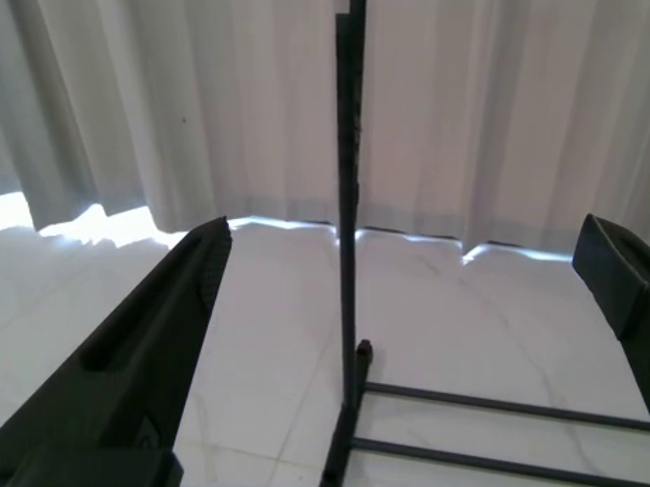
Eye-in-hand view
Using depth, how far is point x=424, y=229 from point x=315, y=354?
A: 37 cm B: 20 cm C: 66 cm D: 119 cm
C: 66 cm
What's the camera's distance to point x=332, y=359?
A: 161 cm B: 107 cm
B: 107 cm
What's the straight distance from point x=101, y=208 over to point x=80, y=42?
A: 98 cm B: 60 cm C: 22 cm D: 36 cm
B: 60 cm
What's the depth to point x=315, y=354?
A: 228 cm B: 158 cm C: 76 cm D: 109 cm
D: 109 cm
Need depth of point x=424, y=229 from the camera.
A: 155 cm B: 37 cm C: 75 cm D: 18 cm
A: 155 cm
